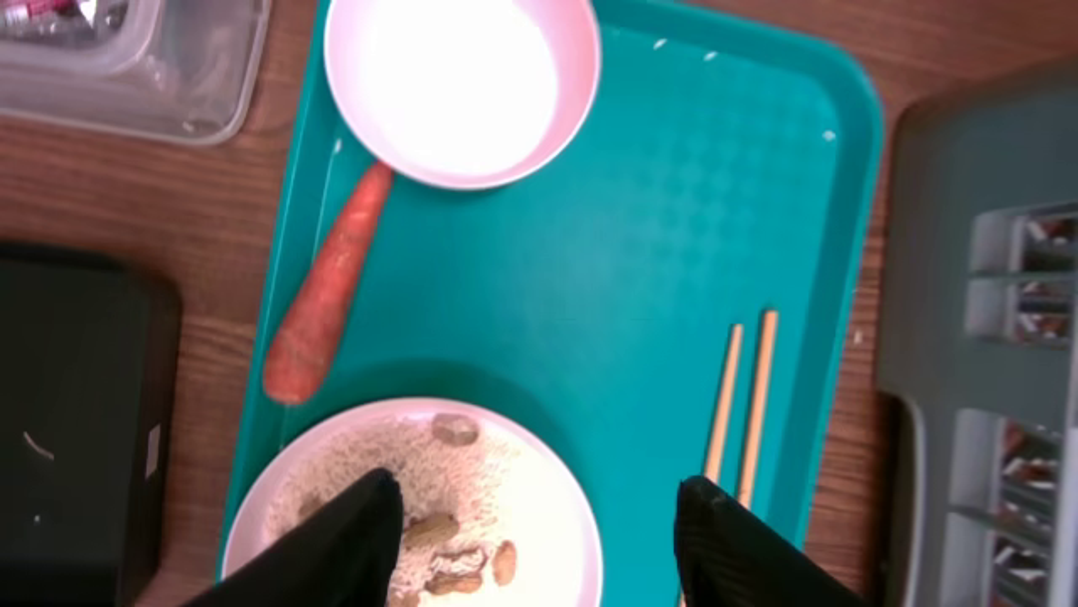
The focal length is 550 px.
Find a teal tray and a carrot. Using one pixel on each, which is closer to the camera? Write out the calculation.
Teal tray: pixel (560, 287), depth ≈ 29.4 cm
Carrot: pixel (300, 354), depth ≈ 25.3 cm
Compare the depths: 25.3 < 29.4
Answer: carrot
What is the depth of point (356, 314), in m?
0.283
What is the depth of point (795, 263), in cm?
30.8
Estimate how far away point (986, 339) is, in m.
0.256
